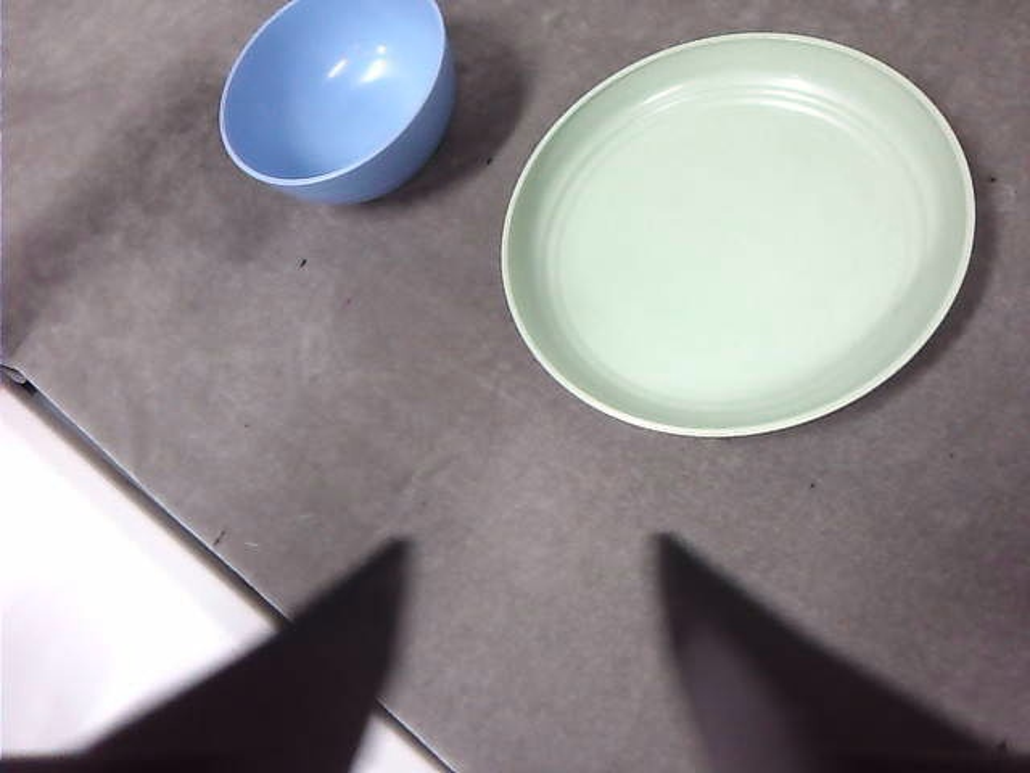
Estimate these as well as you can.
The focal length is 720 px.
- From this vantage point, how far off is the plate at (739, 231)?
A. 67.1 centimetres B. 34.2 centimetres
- B
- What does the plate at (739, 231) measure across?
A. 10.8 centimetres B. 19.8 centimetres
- B
